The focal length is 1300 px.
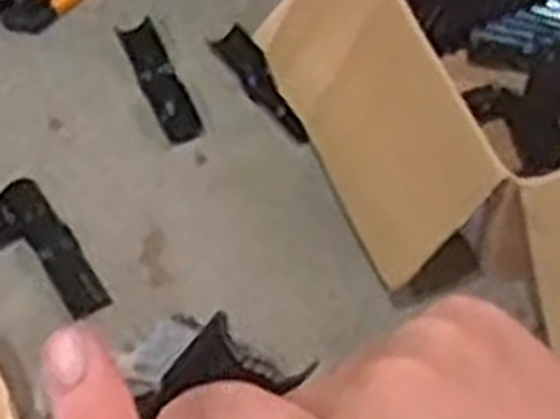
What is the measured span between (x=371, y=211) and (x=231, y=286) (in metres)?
0.12

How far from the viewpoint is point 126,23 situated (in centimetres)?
107.2

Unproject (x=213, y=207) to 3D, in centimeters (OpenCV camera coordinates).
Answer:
(-5.0, -0.1, 97.2)

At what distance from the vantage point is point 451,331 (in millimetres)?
333

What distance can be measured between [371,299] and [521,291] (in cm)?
10.6

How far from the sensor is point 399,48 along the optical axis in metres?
0.89

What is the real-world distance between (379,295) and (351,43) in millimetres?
182

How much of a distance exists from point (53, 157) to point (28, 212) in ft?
0.17

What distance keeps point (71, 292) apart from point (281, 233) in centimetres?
16.0

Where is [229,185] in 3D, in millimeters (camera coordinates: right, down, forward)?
(-38, -19, 984)

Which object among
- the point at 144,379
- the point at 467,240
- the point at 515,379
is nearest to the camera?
the point at 515,379

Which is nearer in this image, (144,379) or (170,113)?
(144,379)

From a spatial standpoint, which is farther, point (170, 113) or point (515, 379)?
point (170, 113)

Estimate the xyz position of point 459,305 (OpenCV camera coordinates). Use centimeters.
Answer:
(4.8, 2.6, 34.8)

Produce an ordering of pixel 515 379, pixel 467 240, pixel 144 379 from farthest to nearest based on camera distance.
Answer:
pixel 467 240
pixel 144 379
pixel 515 379

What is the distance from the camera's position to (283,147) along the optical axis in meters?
1.00

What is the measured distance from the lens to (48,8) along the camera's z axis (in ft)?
3.58

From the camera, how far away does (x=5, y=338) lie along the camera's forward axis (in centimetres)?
92.1

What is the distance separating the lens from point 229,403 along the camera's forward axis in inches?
13.16

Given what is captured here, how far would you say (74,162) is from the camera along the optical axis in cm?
100.3

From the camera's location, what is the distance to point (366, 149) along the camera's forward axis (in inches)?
36.01

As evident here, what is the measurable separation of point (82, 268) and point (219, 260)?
3.98 inches

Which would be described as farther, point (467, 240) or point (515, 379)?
point (467, 240)
